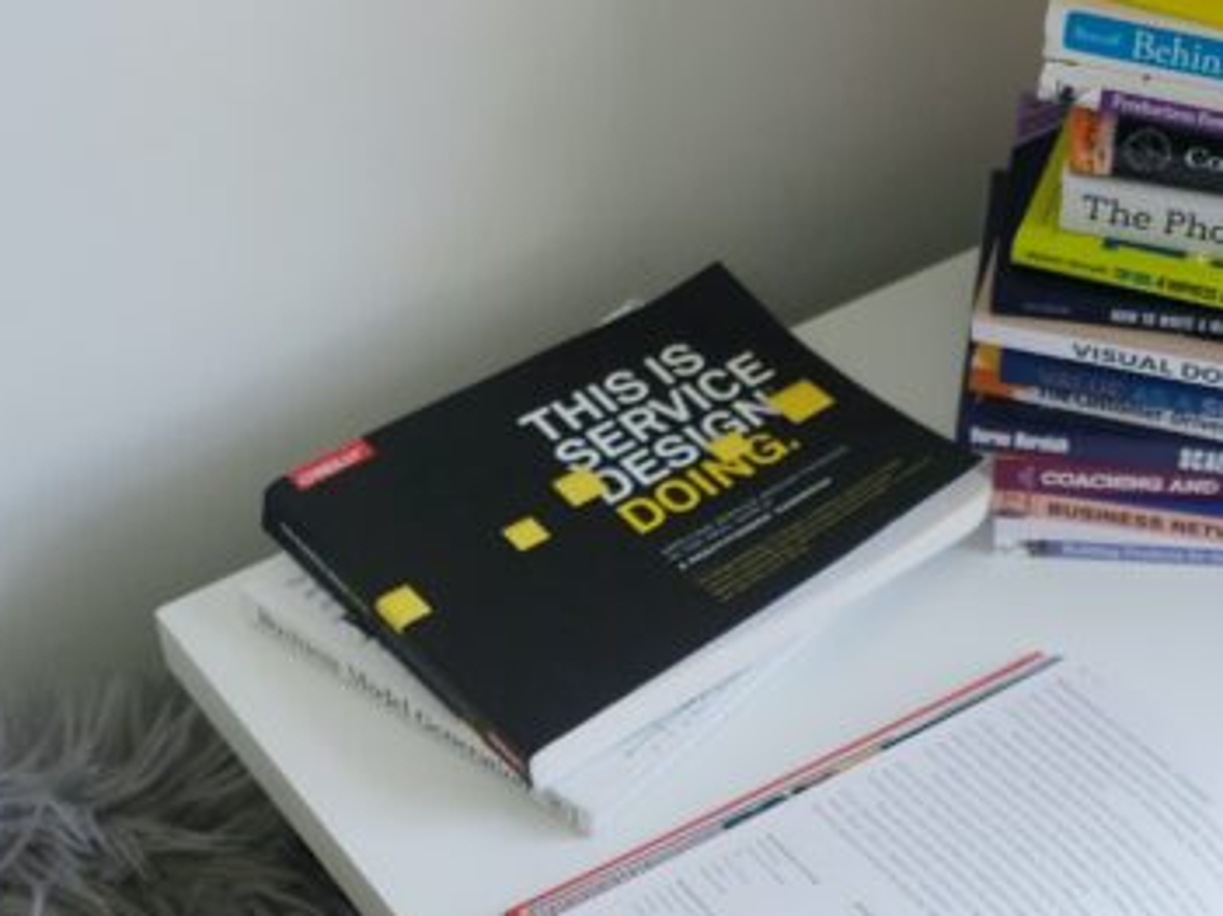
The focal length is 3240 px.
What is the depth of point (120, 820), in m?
1.173
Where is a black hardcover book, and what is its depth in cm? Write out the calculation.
Location: (625, 520)
Edge pixels: (325, 583), (959, 447)
Size in pixels = sqrt((959 - 325)**2 + (583 - 447)**2) = 648 px
True size ~ 23.2 cm
Distance = focal length * true size / size in pixels = 3240 * 23.2 / 648 = 116.0 cm
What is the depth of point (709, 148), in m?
1.314
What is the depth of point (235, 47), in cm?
113.7
